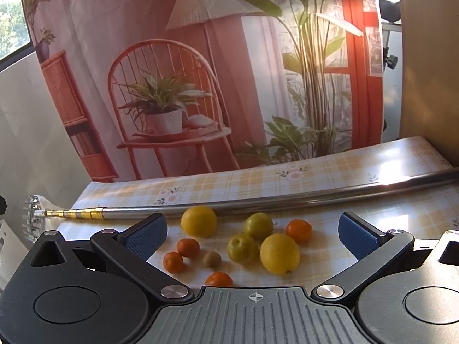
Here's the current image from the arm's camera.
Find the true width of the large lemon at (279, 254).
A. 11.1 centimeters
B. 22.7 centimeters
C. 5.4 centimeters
C. 5.4 centimeters
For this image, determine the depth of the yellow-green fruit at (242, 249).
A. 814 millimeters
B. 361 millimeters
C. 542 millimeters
B. 361 millimeters
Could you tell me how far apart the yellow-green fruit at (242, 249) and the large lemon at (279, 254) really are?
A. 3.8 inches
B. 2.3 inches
B. 2.3 inches
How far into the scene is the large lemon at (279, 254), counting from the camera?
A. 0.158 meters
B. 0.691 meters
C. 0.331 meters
C. 0.331 meters
